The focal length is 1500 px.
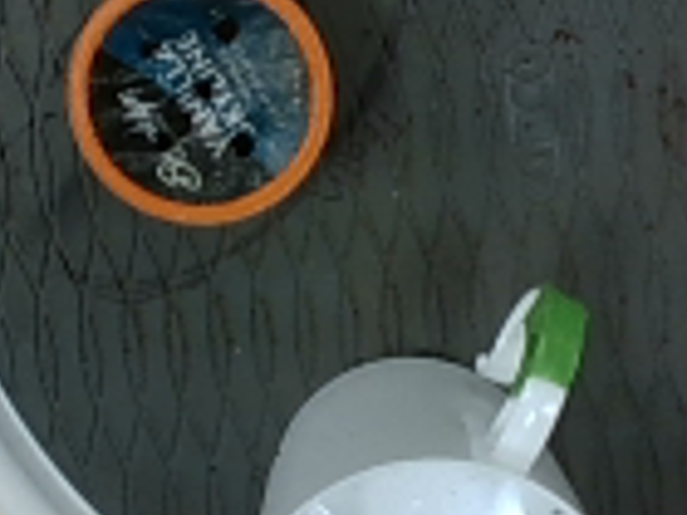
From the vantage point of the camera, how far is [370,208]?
1.104 ft

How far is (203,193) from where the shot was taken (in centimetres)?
29.3

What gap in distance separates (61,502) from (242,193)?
0.328 feet

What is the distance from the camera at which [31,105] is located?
330 millimetres

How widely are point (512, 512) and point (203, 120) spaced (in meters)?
0.116

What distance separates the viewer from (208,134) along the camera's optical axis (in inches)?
11.48

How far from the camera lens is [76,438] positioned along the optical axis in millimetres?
348

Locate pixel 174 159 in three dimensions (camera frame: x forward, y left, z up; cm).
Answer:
(29.2, 3.3, 1.9)

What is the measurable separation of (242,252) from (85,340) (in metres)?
0.042

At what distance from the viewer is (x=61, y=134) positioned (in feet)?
1.088

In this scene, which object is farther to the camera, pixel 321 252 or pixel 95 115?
pixel 321 252

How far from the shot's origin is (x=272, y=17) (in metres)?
0.285

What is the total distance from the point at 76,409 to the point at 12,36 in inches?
3.43

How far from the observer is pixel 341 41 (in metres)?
0.327

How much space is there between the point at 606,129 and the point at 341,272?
0.066 metres

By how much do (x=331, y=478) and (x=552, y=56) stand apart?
0.112 meters

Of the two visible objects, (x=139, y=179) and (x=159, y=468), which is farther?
(x=159, y=468)

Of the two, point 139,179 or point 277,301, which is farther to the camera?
point 277,301

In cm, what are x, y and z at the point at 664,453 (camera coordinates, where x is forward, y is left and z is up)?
(34.9, -7.3, -4.5)

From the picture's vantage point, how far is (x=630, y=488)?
1.153 ft

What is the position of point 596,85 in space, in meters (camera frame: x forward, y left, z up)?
(0.330, -0.055, 0.037)
